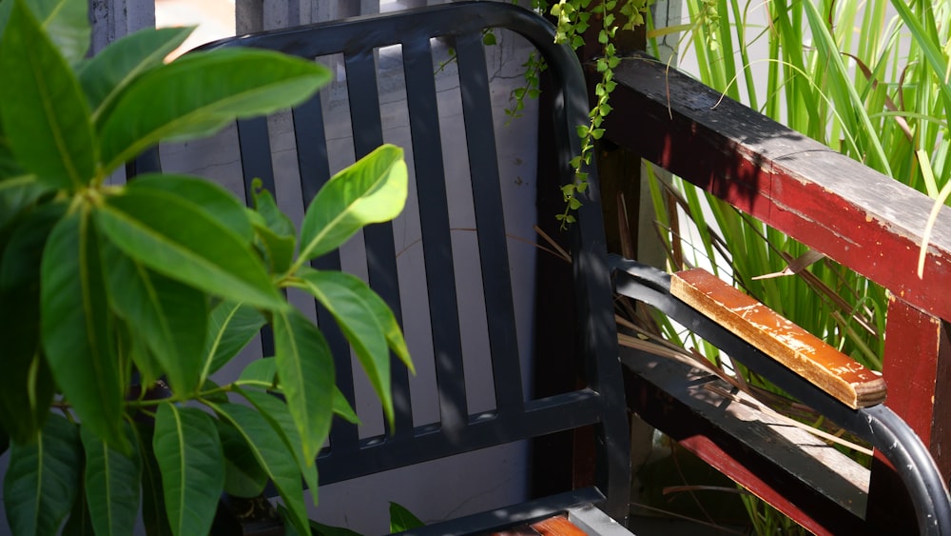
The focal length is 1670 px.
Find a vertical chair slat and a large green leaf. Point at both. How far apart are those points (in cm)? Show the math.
Vertical chair slat: at (435, 228), depth ~ 166.3 cm
Large green leaf: at (80, 327), depth ~ 103.1 cm
Difference in the image plane ~ 21.7 cm
Depth difference = 166.3 - 103.1 = 63.2 cm
Distance = sqrt(difference in the image plane**2 + depth difference**2) = sqrt(21.7**2 + 63.2**2) = 66.8 cm
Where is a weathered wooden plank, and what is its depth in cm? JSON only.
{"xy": [779, 339], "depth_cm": 161.9}
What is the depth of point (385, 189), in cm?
119.4
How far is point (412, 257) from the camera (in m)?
2.056
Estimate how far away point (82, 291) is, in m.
1.026
